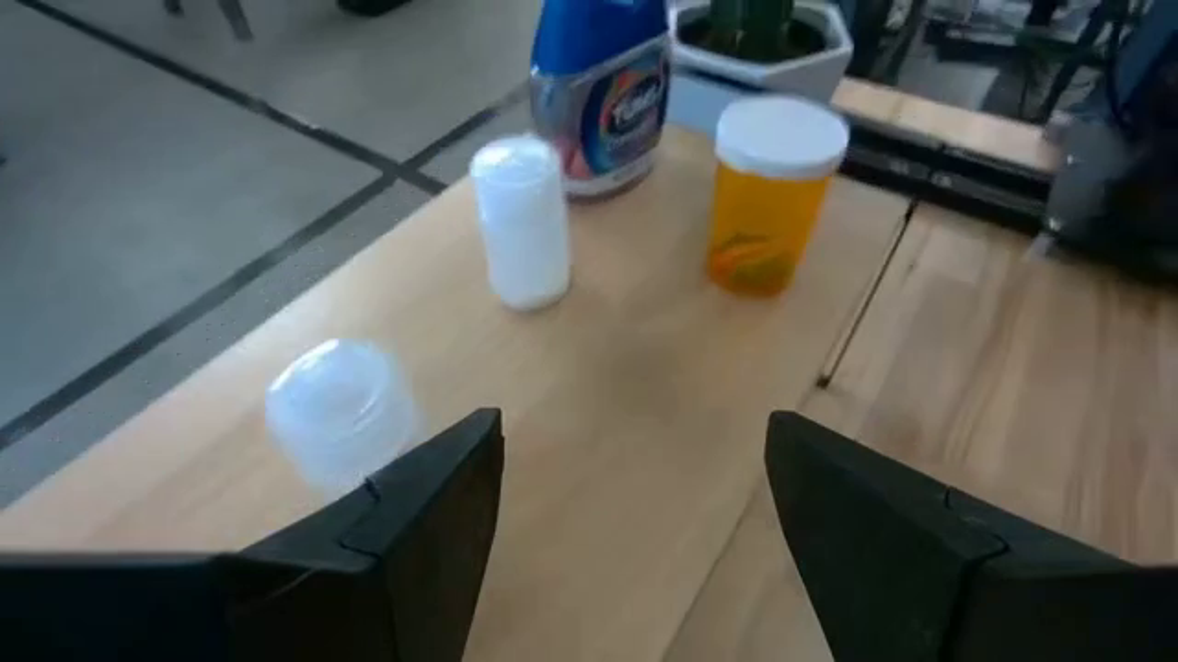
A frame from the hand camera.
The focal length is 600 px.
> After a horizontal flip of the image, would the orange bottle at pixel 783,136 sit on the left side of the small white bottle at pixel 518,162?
yes
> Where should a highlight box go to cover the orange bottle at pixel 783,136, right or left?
right
